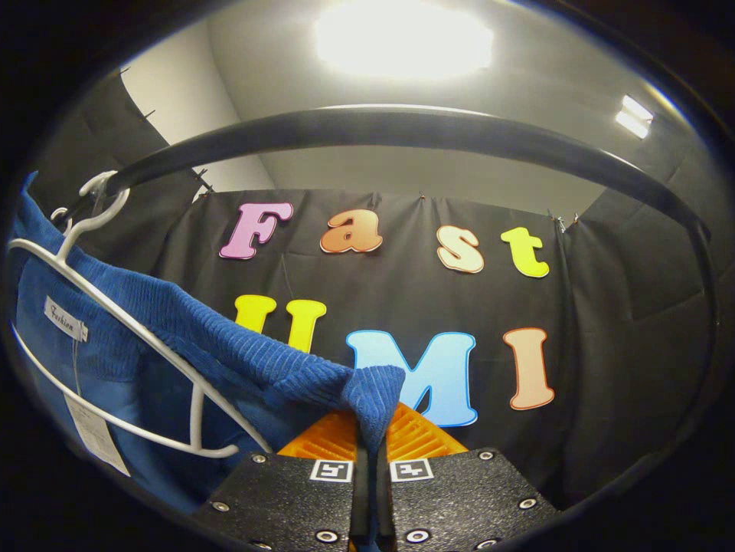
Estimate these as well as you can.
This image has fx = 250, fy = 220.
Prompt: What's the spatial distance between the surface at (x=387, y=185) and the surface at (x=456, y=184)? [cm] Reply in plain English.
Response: Measured in 3D, the distance from the surface at (x=387, y=185) to the surface at (x=456, y=184) is 72 centimeters.

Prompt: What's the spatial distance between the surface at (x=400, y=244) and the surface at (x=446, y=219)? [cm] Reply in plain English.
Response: Measured in 3D, the distance from the surface at (x=400, y=244) to the surface at (x=446, y=219) is 25 centimeters.

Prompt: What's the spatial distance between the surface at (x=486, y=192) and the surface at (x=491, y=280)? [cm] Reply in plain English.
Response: Measured in 3D, the distance from the surface at (x=486, y=192) to the surface at (x=491, y=280) is 196 centimeters.

